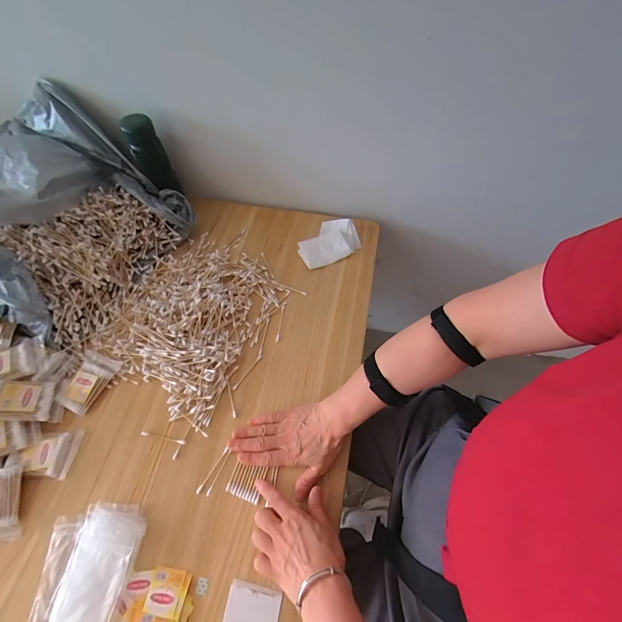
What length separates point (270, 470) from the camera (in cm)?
43.8

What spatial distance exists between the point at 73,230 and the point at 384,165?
54.2cm

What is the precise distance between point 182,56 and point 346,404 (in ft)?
1.850

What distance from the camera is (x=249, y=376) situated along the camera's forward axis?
50.6 cm

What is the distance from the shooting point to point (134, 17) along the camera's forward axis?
0.467 meters

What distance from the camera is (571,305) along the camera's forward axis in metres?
0.231

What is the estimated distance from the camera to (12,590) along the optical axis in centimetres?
38.1

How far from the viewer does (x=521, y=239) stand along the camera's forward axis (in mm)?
595

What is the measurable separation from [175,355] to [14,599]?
0.327 m

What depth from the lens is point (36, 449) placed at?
1.445ft

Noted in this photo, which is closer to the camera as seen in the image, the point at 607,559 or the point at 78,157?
the point at 607,559

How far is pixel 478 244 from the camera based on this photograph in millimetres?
635

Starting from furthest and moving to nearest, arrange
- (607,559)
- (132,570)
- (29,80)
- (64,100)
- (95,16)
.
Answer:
(29,80) > (64,100) > (95,16) > (132,570) > (607,559)

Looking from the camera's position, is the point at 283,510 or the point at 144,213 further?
the point at 144,213

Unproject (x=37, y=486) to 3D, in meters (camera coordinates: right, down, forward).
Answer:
(-0.366, 0.234, 0.429)

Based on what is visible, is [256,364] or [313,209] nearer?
[256,364]

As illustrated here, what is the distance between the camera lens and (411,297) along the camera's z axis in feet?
2.712

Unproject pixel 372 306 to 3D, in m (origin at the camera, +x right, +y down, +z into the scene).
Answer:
(0.170, -0.012, 0.895)

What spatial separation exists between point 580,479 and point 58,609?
0.529m

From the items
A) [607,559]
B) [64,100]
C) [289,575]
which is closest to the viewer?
[607,559]

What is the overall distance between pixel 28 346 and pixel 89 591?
13.54 inches

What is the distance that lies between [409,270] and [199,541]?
63.1 centimetres

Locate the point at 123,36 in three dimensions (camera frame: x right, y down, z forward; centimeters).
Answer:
(-29.1, -42.6, 49.9)
